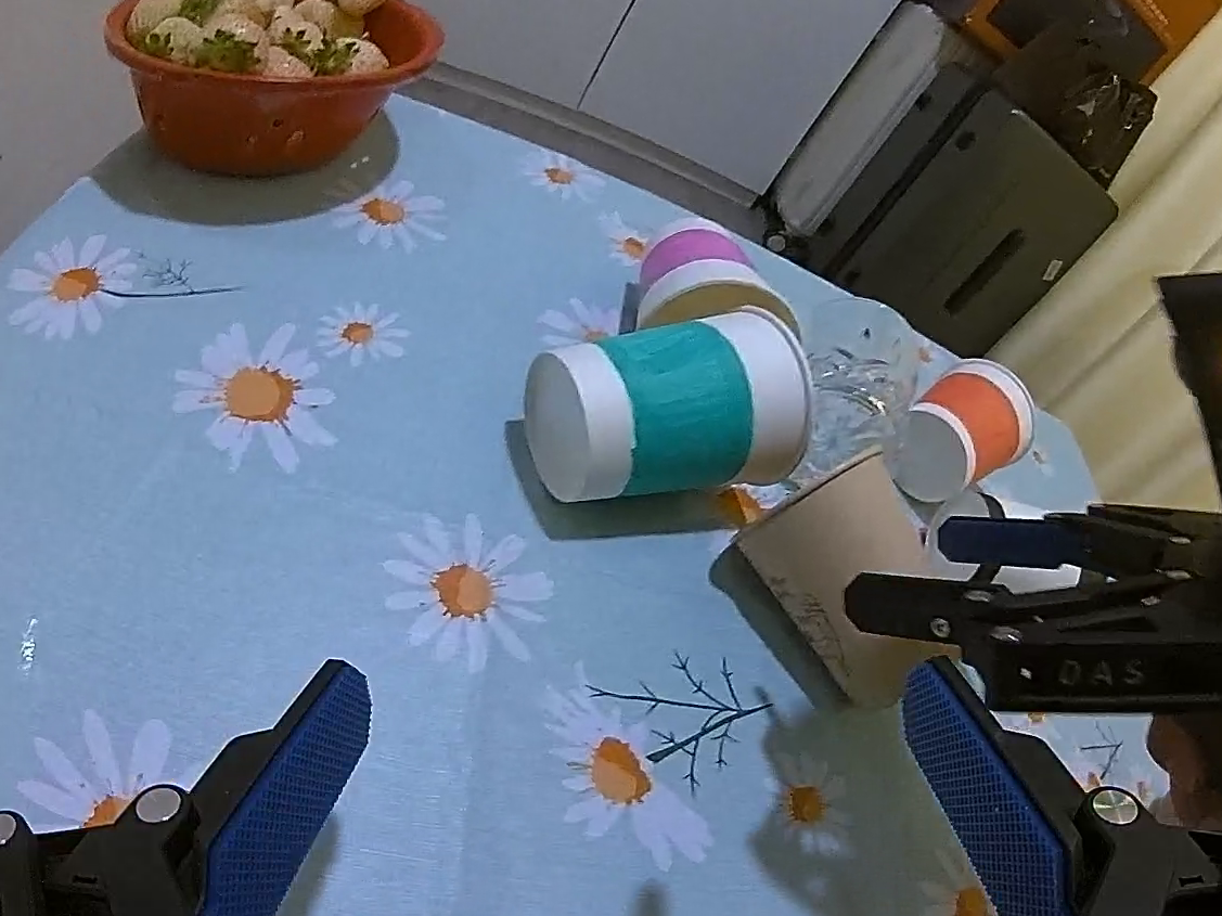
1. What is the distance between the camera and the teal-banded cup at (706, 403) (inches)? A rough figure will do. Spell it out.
Nine inches.
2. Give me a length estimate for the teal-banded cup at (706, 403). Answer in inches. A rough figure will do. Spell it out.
Four inches.
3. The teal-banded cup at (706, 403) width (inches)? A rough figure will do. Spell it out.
Two inches.
